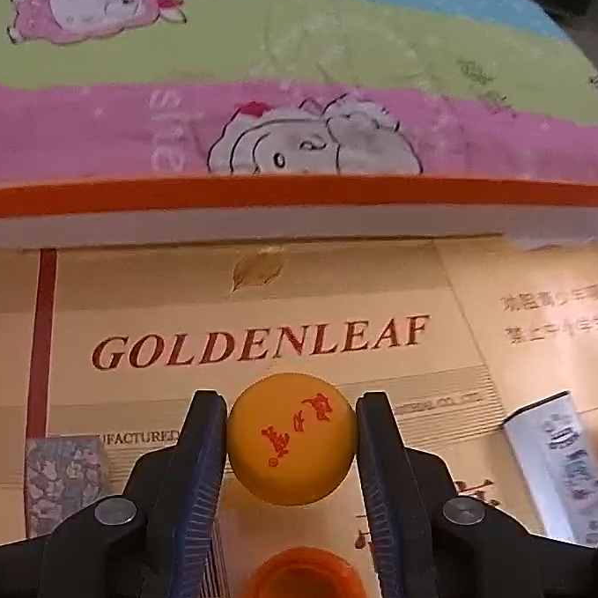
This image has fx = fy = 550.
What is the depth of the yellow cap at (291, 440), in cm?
12.4
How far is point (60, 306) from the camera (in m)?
0.17
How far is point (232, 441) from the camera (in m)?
0.12
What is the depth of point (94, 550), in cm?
6.9
